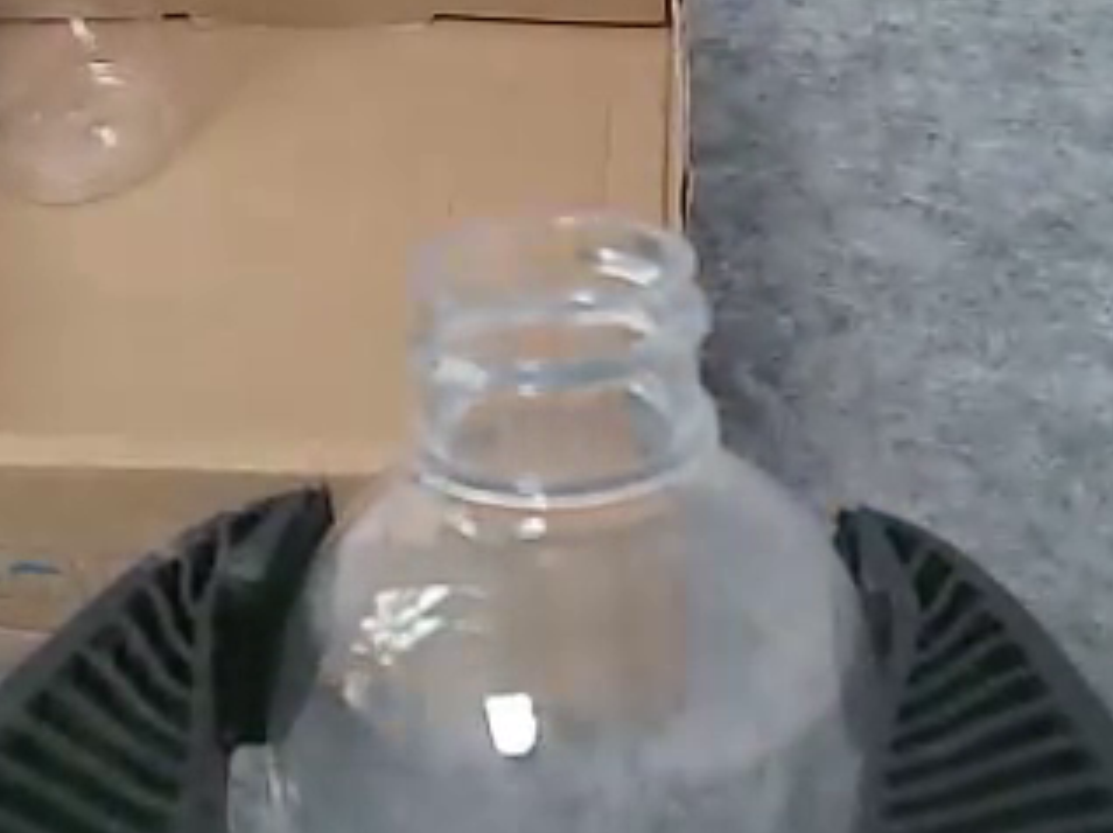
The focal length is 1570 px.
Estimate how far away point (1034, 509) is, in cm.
25.5
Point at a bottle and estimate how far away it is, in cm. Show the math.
Location: (568, 740)
Endpoints: (288, 637), (859, 637)
Apparent size = 859 - 288 = 571 px
Real size ~ 4.1 cm
Distance from the camera = focal length * real size / apparent size = 1570 * 4.1 / 571 = 11.3 cm
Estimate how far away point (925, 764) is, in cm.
9.5
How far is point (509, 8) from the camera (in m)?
0.33
